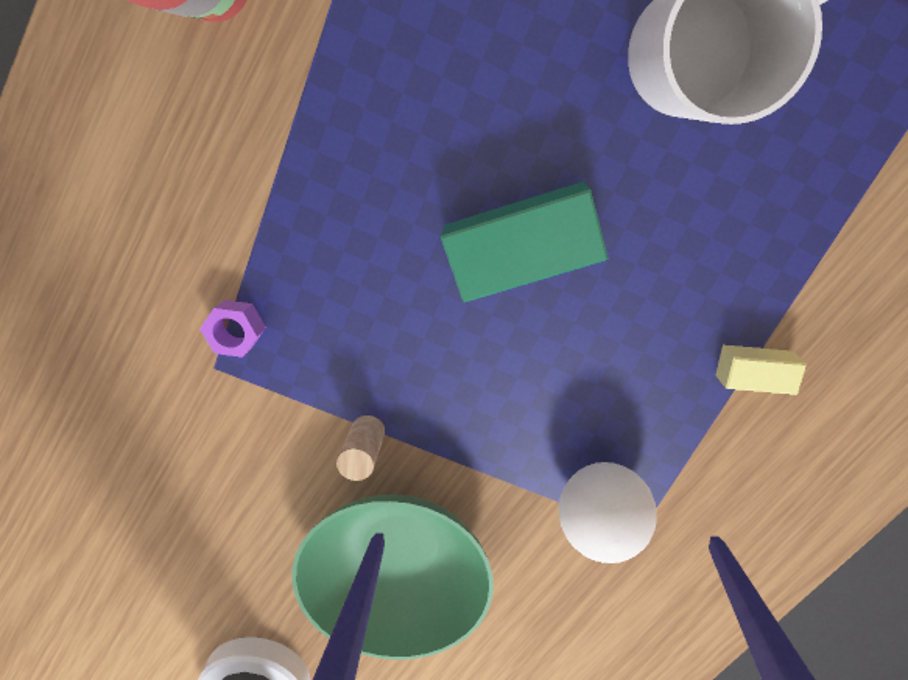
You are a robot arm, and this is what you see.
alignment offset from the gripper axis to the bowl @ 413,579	Left: 75 mm and down: 287 mm
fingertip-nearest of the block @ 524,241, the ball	The block
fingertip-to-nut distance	350 mm
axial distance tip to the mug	291 mm
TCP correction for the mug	Right: 124 mm and up: 104 mm
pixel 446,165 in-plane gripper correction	Left: 41 mm and up: 33 mm
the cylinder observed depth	401 mm
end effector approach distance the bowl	285 mm
